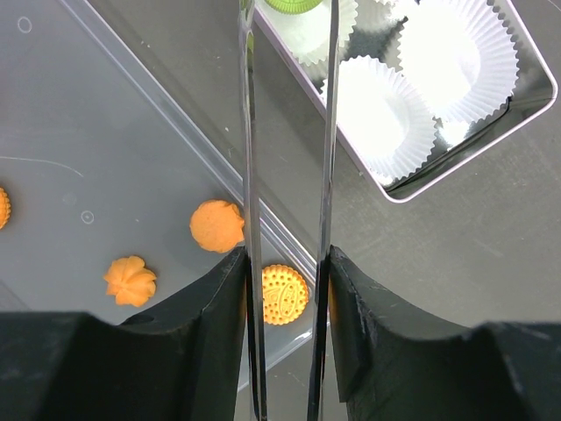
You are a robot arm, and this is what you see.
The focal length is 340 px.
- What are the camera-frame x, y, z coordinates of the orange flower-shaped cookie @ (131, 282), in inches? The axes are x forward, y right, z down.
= (10.7, -4.8, 2.3)
